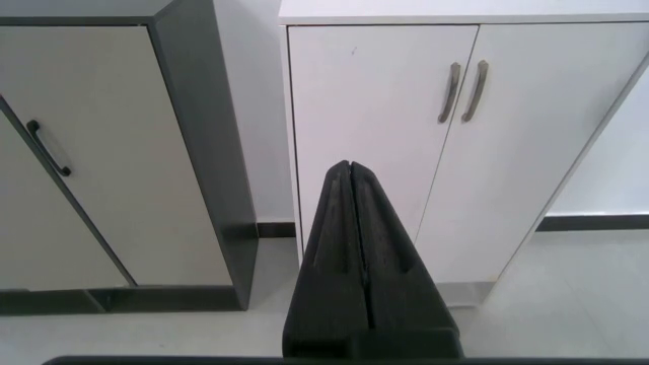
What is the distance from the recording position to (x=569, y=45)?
0.438 metres

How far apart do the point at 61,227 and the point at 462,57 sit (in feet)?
2.640

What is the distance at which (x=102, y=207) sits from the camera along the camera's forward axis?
64.2 cm

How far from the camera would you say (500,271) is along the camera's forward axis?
809 millimetres

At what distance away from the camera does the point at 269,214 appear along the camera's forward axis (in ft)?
3.504

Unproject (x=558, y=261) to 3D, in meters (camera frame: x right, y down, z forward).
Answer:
(0.755, 0.233, 1.044)

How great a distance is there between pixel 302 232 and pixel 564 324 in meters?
0.797

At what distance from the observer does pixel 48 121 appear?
513mm

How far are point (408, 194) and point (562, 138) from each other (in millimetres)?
266

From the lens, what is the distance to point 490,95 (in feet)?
1.606

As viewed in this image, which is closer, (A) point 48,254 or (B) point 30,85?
(B) point 30,85

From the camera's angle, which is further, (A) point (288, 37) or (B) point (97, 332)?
(B) point (97, 332)

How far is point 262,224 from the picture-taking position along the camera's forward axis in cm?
109.5

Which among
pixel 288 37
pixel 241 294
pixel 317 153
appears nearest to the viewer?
pixel 288 37

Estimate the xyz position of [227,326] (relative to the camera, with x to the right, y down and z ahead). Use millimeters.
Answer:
(-254, 382, 914)

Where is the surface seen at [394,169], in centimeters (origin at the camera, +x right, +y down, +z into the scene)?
(13.1, -3.1, 58.7)

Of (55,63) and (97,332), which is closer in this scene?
(55,63)

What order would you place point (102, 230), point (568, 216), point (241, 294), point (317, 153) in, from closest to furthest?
point (317, 153)
point (102, 230)
point (241, 294)
point (568, 216)

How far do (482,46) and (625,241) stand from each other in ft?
3.600

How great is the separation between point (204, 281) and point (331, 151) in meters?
0.500

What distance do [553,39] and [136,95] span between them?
1.902 ft

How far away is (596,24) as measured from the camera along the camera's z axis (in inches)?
16.64

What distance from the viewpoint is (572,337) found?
0.890 m
